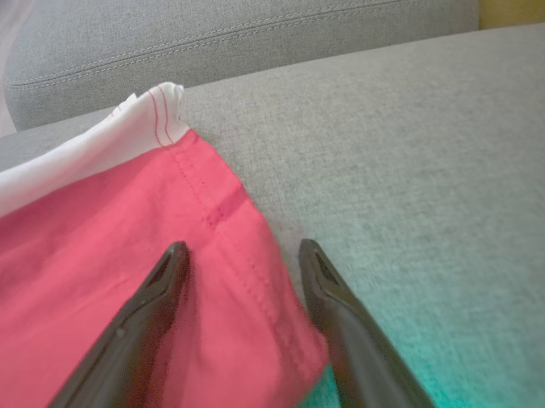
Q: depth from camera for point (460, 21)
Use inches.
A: 12.4 in
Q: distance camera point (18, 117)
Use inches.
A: 12.1 in
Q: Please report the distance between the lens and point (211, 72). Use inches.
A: 12.1 in
